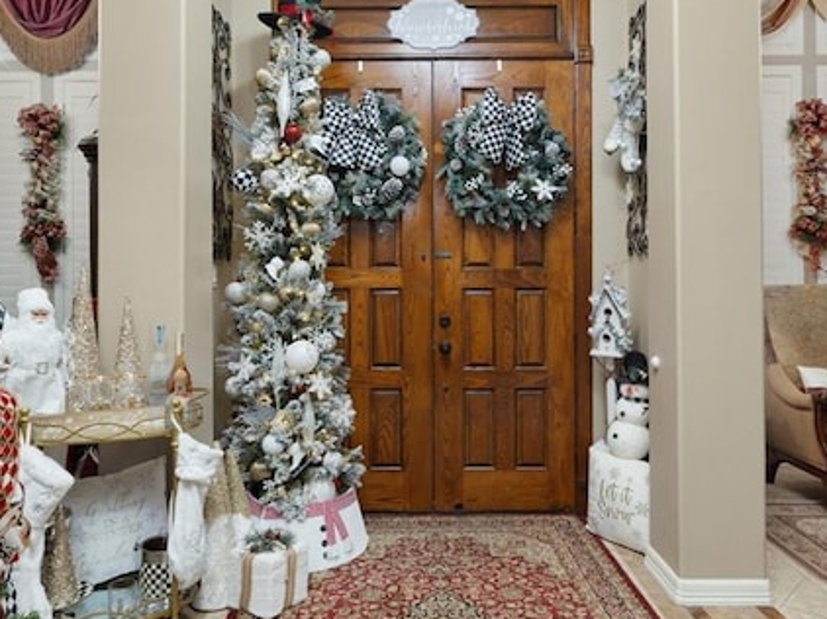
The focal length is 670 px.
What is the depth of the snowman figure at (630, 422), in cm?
323.0
